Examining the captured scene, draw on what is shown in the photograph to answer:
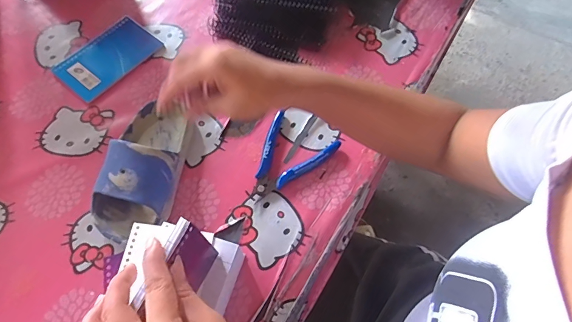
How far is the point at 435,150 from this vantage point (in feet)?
1.243

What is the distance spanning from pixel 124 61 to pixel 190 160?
18.9cm

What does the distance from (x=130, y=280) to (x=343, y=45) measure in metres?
0.405

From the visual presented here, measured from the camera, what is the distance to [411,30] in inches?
21.89

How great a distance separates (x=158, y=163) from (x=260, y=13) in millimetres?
262

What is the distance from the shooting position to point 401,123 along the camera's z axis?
37.5 cm

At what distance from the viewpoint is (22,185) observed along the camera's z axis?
1.470 feet

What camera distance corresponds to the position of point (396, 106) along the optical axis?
1.230 ft

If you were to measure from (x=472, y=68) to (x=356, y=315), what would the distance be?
4.720ft

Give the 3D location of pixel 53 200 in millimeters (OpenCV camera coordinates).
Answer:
(-266, 46, 439)

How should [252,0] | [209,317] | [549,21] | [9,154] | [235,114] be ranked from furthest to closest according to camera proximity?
[549,21] > [252,0] > [9,154] > [235,114] > [209,317]

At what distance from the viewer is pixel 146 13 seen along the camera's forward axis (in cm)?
58.1

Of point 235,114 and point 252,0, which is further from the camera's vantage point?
point 252,0

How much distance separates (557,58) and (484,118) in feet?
4.415

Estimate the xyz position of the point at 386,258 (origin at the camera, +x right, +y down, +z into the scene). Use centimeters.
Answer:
(14.2, 13.8, 54.3)

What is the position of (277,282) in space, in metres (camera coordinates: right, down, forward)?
(-0.009, 0.126, 0.396)

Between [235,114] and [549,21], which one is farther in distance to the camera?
[549,21]

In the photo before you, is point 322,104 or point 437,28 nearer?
point 322,104

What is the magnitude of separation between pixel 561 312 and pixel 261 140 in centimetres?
33.5

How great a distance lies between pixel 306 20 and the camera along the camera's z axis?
52.6 centimetres

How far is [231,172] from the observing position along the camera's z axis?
1.492 ft

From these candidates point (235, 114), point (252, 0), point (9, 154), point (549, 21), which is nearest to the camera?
point (235, 114)

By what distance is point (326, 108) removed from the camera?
1.206 ft
